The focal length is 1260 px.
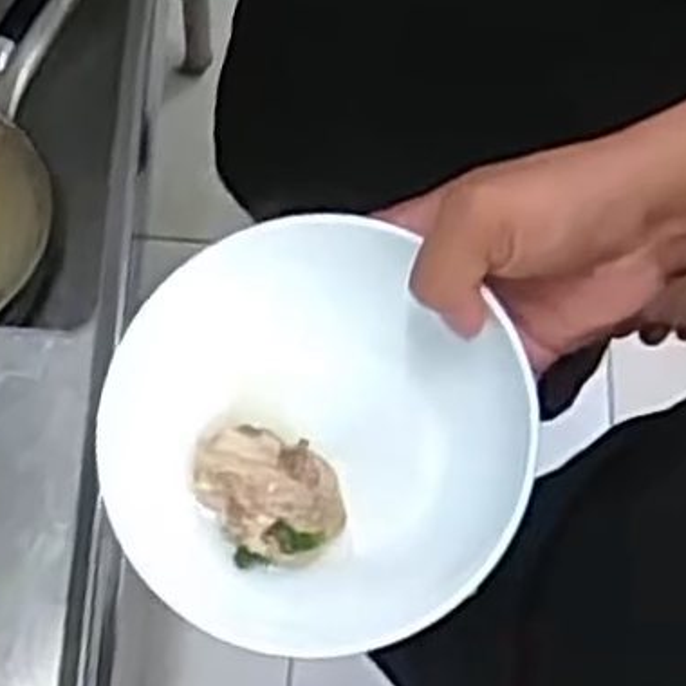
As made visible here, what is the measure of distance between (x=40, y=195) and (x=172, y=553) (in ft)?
1.957

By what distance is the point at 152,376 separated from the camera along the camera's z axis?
52.3 cm

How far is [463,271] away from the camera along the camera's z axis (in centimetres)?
46.9

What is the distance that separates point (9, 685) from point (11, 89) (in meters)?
0.561

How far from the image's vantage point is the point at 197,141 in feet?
6.259

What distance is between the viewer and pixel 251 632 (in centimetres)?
46.9

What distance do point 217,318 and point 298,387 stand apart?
4.5 cm

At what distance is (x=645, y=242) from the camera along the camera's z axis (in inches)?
19.08

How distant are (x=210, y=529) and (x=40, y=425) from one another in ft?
0.947

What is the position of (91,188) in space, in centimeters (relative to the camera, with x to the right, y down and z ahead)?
(-22.7, -13.9, 112.8)

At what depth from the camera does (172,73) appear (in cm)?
187.0

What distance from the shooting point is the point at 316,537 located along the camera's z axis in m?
0.513

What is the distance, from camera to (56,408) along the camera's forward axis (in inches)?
30.74

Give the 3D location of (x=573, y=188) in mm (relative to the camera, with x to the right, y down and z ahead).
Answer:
(83, -56, 464)

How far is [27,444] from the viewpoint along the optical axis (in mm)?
778

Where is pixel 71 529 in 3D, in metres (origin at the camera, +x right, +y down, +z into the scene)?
(-0.167, 0.115, 0.768)
